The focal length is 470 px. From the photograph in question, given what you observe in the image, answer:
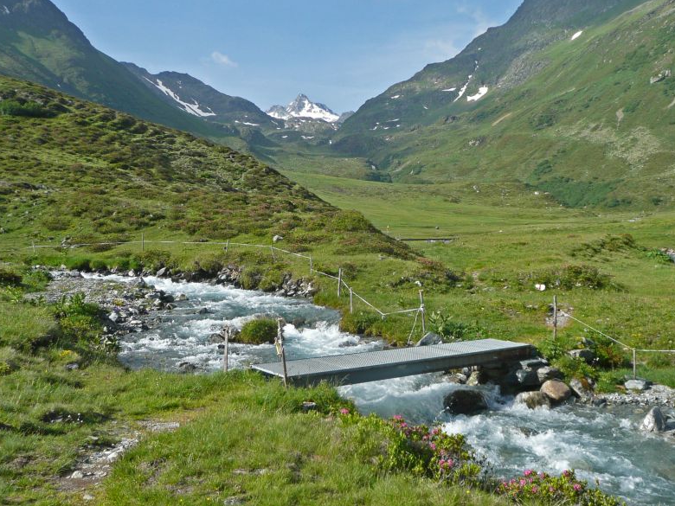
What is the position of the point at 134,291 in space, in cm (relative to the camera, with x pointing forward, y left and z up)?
(3595, 1505, -282)

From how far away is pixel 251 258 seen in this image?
145 ft

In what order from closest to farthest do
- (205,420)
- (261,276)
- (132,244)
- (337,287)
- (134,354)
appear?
(205,420)
(134,354)
(337,287)
(261,276)
(132,244)

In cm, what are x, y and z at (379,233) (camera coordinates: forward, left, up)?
(5835, -535, 239)

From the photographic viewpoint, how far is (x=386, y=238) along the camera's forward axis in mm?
56533

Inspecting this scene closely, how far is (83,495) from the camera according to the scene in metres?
8.92

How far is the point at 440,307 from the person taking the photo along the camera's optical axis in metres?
28.8

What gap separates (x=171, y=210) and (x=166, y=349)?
1751 inches

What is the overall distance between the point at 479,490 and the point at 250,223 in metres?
51.1

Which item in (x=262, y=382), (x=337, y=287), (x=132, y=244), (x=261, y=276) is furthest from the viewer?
(x=132, y=244)

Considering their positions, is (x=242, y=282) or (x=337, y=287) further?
(x=242, y=282)

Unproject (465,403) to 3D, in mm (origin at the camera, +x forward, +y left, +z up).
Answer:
(17826, -4941, -5811)

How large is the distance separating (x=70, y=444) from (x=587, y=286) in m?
35.4

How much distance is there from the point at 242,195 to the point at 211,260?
3564cm

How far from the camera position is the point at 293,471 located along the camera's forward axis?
9.70 meters

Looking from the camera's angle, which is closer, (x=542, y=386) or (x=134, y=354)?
(x=542, y=386)

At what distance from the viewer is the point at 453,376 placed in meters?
20.6

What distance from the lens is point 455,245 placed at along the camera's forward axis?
72426 millimetres

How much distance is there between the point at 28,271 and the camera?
37.8m

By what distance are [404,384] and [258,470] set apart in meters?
11.1

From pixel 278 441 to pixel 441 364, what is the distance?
10.2 m

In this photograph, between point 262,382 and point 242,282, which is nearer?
point 262,382

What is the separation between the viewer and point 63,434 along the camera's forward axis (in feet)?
37.4
